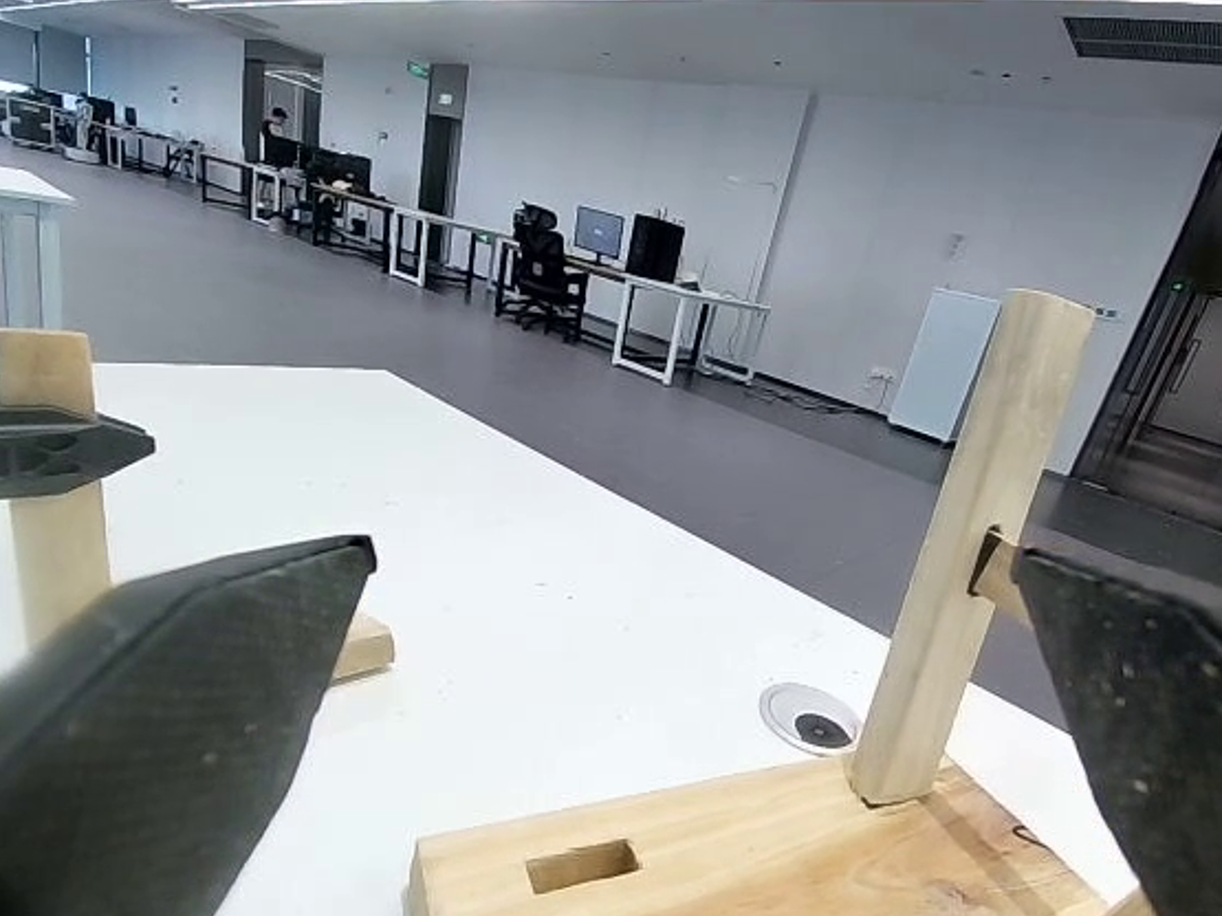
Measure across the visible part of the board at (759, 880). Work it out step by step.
Physical span ≈ 24.7 cm
Edges: (410, 880), (1084, 880)
Span in the image = 1084 - 410 = 674 px
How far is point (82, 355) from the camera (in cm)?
20.4
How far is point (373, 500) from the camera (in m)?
0.468
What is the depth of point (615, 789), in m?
0.274
